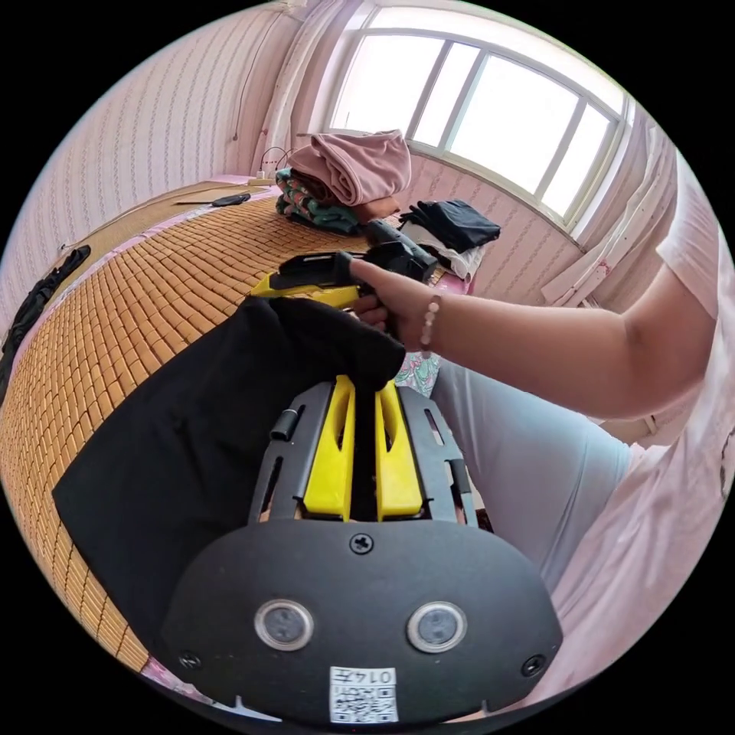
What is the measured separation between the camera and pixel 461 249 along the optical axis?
57.3cm

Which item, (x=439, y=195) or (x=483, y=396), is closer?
(x=483, y=396)

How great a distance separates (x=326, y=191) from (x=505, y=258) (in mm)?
1450

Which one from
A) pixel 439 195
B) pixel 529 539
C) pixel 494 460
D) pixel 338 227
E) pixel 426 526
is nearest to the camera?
pixel 426 526

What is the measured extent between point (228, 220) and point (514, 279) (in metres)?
1.808

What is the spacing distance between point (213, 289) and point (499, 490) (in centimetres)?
59.2

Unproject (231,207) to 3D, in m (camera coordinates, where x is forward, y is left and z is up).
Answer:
(0.620, 0.582, 0.697)

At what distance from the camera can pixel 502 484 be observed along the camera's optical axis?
234 millimetres

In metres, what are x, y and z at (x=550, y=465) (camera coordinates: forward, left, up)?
(0.186, -0.211, -0.107)

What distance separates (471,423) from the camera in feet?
1.015

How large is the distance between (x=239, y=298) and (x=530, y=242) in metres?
1.762

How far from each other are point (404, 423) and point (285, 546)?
0.065m

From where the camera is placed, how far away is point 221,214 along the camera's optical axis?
0.561m

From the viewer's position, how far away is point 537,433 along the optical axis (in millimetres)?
218

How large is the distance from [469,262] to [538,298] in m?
1.270

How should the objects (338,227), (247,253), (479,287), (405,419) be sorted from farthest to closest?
(479,287), (338,227), (247,253), (405,419)

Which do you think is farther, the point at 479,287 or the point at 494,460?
the point at 479,287

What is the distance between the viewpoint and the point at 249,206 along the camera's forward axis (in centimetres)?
64.1

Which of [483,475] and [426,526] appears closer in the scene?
[426,526]

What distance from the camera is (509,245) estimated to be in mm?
1204

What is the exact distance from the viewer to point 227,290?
1.121 feet

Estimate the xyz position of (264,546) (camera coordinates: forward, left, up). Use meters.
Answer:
(0.042, 0.028, -0.045)

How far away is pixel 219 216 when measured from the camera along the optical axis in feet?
1.803
